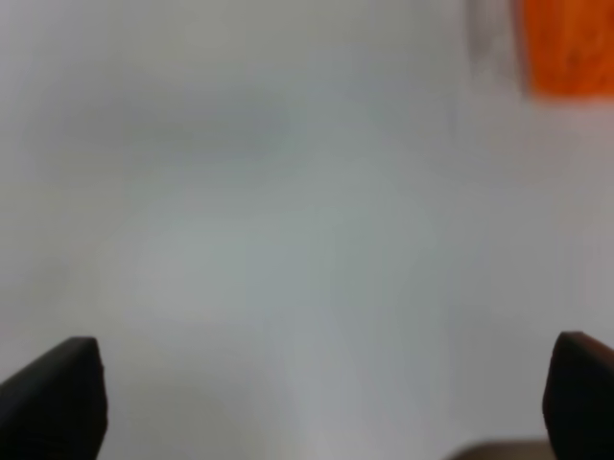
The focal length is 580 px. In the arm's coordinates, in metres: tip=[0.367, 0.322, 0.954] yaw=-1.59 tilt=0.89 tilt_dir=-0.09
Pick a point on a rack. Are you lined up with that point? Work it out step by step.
Rack: at (566, 49)
Going straight down, the gripper lands: below the picture
Offset right in the picture ~ 0.184 m
Offset up in the picture ~ 0.261 m
Picture right, in the arm's axes = (cos(yaw), sin(yaw)) = (cos(-1.59), sin(-1.59)) = (-0.019, -1.000)
Picture up, in the arm's axes = (-sin(yaw), cos(yaw)) = (1.000, -0.019)
Move = offset right * picture right + offset up * picture up = 0.184 * (-0.019, -1.000) + 0.261 * (1.000, -0.019) = (0.258, -0.189) m
Target = tip + move = (0.367, 0.322) + (0.258, -0.189) = (0.625, 0.133) m
Length of the move = sqrt(0.258**2 + (-0.189)**2) = 0.320 m
Lined up (within 0.02 m)? 0.320 >= 0.02, so no
